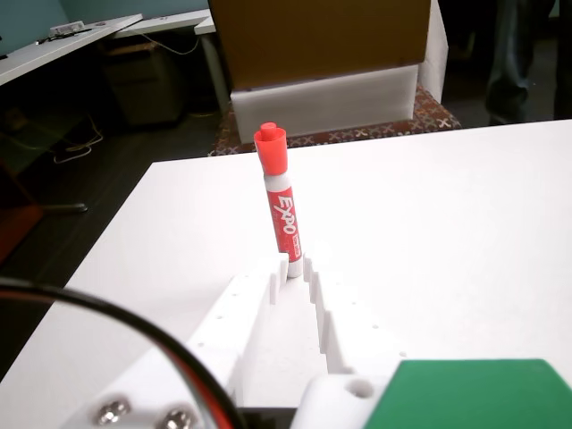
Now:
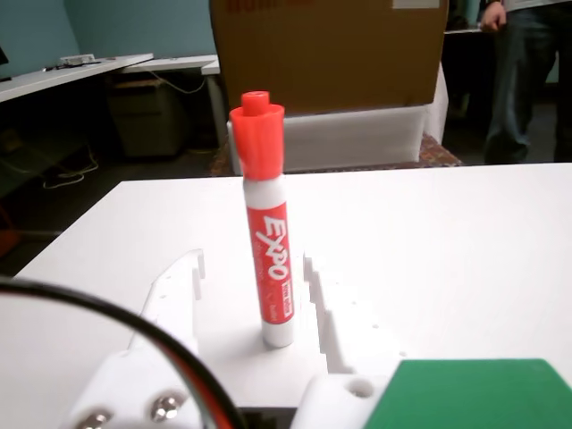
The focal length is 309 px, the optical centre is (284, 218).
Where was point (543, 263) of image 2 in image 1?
[483, 211]
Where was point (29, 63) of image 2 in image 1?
[21, 38]
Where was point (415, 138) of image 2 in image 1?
[408, 97]
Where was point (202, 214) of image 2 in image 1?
[225, 188]
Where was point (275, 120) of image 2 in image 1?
[282, 141]
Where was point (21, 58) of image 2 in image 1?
[14, 33]
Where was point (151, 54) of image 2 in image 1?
[140, 15]
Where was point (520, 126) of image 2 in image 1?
[521, 70]
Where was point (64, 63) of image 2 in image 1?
[55, 33]
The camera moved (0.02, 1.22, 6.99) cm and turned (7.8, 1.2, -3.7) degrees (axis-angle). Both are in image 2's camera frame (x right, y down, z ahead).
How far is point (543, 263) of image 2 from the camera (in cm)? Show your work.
Same point in image 1: (483, 211)
Lens distortion: small
Corrected for the turn = (483, 211) rotated by (-7.8, -1.2, 3.7) degrees = (474, 266)
Disparity in x = 474 − 543 = -69 px
Pixels from centre = 474 − 284 = 190 px
Depth = (focal length × move right − pixels from centre × move ahead) ÷ disparity = (309 × 0.02 − 190 × 6.99) ÷ (-69) = (6.18 − 1328.1) ÷ (-69) = -1321.92 ÷ (-69) = 19.2 cm
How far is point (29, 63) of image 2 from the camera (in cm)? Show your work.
Same point in image 1: (21, 38)
Lens distortion: too large to triangulate
Estimated depth ≈ 206.9 cm
